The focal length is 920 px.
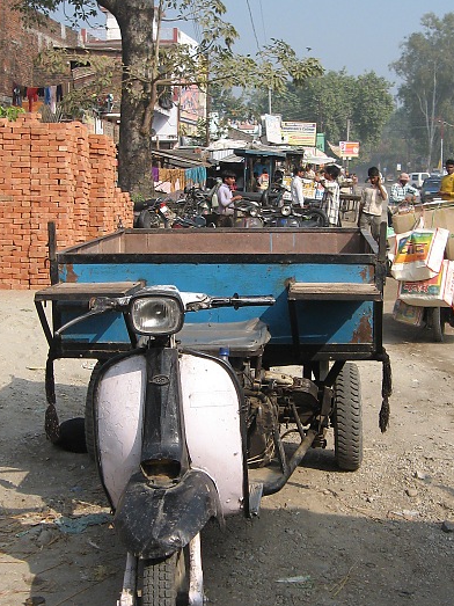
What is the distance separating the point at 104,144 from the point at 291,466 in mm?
9288

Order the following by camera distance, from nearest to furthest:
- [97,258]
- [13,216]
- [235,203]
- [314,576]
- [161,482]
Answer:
[161,482]
[314,576]
[97,258]
[13,216]
[235,203]

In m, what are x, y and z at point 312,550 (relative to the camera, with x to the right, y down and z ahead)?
(0.42, 1.23, 4.55)

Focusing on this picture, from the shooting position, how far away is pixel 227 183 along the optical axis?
2002cm

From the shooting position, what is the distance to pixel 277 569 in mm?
4330

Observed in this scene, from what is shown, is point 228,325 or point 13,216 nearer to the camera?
point 228,325

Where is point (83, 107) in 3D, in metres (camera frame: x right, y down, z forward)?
(-2.77, -3.79, 17.92)

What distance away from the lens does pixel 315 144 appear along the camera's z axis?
5832 centimetres

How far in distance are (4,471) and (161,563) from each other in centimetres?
266

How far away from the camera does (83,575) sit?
4.21 meters

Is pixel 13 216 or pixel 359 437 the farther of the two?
pixel 13 216

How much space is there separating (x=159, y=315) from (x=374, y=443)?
10.8 ft

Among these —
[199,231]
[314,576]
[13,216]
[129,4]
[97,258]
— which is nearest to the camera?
[314,576]

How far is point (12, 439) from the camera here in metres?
6.27

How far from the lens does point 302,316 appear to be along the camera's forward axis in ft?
16.4

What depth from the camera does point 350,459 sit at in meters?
5.57

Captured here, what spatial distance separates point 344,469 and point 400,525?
85 centimetres

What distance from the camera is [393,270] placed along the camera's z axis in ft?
31.8

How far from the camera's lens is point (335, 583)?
13.7ft

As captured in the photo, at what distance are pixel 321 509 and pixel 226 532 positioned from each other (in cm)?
65

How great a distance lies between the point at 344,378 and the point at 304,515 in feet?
2.91

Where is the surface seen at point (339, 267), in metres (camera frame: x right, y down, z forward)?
(0.61, -0.19, 4.99)
